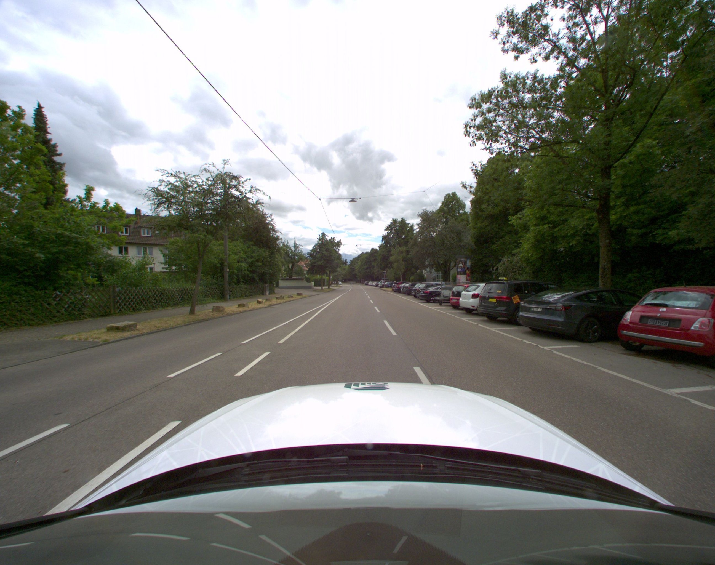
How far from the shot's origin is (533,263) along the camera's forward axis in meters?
22.8

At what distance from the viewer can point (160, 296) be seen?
14.2m

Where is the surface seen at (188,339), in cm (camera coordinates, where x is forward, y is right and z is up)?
(766, -499, -166)

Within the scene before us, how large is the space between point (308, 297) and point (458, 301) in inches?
647

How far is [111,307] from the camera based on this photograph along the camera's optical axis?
11.6 meters

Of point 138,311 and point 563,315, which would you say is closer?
point 563,315

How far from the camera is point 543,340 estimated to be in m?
7.09

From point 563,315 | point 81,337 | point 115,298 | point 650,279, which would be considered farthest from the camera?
point 650,279

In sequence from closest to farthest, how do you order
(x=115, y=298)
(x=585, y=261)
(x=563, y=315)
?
(x=563, y=315) → (x=115, y=298) → (x=585, y=261)

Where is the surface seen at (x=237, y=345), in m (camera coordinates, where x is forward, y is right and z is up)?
(6.80, -3.17, -1.62)

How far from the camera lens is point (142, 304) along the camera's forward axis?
1308 centimetres

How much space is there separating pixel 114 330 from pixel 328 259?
37844 mm

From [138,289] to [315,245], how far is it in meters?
32.6

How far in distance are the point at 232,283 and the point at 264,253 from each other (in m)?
4.04

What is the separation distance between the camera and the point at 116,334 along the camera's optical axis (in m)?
7.93

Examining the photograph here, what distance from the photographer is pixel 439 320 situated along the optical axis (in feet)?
34.4

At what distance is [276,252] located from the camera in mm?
28745

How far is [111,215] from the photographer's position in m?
15.0

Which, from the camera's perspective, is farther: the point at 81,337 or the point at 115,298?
the point at 115,298

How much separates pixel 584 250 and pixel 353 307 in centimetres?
1522

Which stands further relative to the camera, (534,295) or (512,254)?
(512,254)

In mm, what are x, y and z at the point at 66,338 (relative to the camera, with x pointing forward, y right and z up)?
(7356, -8144, -1566)

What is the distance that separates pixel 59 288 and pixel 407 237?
5234 centimetres
